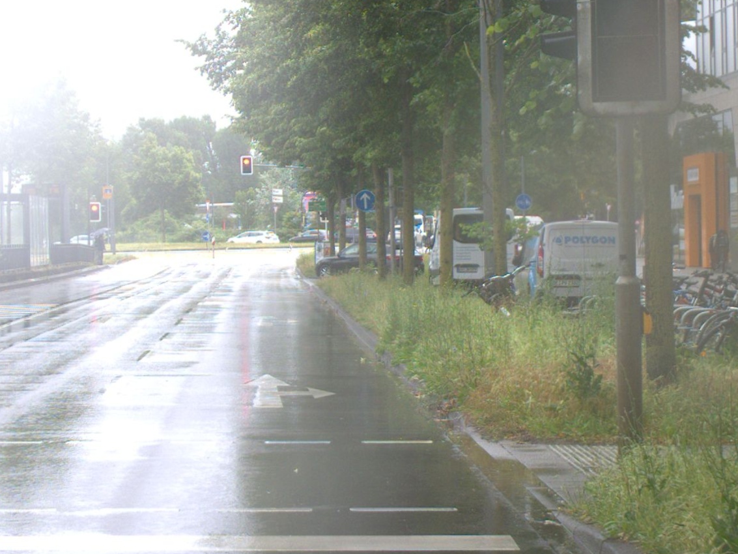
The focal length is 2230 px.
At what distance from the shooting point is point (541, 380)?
1703cm

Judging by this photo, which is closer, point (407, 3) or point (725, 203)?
point (407, 3)

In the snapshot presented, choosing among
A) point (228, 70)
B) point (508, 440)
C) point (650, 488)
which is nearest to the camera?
point (650, 488)

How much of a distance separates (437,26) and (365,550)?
92.2 feet

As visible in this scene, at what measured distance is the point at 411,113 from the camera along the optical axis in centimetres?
4838

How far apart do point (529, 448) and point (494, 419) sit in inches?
65.9

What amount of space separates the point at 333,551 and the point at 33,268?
61.8m

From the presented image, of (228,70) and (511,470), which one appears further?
(228,70)

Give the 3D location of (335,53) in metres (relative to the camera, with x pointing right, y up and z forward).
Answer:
(-0.58, 3.86, 38.81)

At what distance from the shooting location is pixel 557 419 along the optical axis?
16.3m

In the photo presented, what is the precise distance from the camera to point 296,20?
4515 centimetres

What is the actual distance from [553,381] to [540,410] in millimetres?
495

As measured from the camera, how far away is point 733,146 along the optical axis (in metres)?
79.3

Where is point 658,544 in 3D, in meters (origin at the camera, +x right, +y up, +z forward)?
(1.27, -1.17, 9.89)

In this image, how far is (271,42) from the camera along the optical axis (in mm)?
46538

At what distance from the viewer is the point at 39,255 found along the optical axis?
74.6 metres

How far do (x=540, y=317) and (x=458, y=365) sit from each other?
467cm

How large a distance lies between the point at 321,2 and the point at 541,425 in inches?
889

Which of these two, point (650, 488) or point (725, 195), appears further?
point (725, 195)

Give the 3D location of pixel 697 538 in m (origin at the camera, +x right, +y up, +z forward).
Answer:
(1.34, -1.06, 9.20)

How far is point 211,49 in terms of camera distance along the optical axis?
153 feet

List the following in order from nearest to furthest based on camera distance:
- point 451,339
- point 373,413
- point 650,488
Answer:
point 650,488
point 451,339
point 373,413

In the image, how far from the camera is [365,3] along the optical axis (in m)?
38.7
